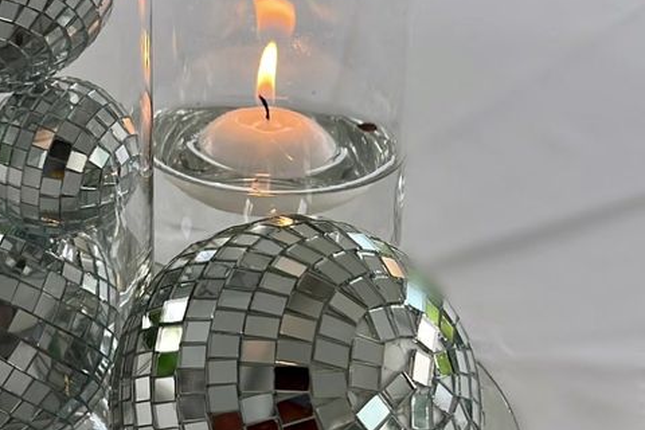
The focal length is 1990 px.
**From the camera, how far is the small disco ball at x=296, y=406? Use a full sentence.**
The camera is separated from the small disco ball at x=296, y=406 by 0.492 m.

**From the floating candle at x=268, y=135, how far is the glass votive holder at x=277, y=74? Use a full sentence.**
The segment joining the floating candle at x=268, y=135 and the glass votive holder at x=277, y=74 has a length of 0.038 m.

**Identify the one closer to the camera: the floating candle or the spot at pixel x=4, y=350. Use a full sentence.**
Of the floating candle and the spot at pixel x=4, y=350, the one in front from the camera's view is the spot at pixel x=4, y=350.

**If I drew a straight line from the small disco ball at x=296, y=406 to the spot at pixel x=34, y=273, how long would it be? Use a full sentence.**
The Euclidean distance from the small disco ball at x=296, y=406 to the spot at pixel x=34, y=273 measures 0.101 m.

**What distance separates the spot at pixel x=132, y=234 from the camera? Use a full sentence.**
From where the picture was taken, the spot at pixel x=132, y=234 is about 0.601 m away.

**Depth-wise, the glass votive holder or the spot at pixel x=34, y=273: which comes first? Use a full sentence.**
The glass votive holder and the spot at pixel x=34, y=273 differ in depth, and the closer of them is the spot at pixel x=34, y=273.

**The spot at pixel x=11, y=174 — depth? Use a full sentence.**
The depth of the spot at pixel x=11, y=174 is 0.578 m.

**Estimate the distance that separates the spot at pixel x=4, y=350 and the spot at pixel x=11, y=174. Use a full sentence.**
From the spot at pixel x=4, y=350 to the spot at pixel x=11, y=174 it is 0.054 m.

